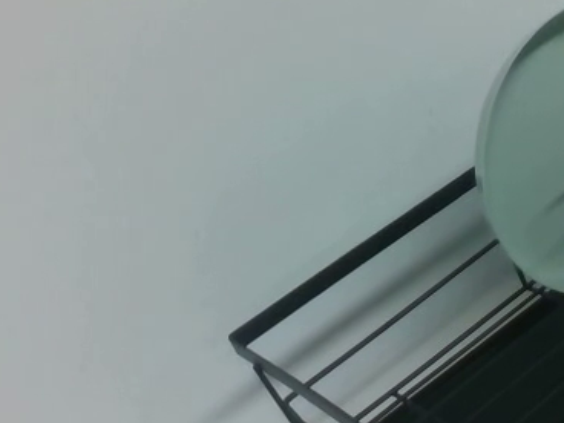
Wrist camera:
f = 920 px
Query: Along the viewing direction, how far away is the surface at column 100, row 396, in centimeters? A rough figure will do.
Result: 58 cm
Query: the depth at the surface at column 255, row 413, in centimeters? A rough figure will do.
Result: 64 cm
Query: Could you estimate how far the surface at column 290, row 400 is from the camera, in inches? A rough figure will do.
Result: 22 in
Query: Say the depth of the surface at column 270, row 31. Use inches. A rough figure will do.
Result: 23 in
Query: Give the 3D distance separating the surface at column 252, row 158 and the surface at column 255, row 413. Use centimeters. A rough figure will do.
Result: 18 cm
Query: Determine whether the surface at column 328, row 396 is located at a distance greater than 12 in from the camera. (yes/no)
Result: Yes
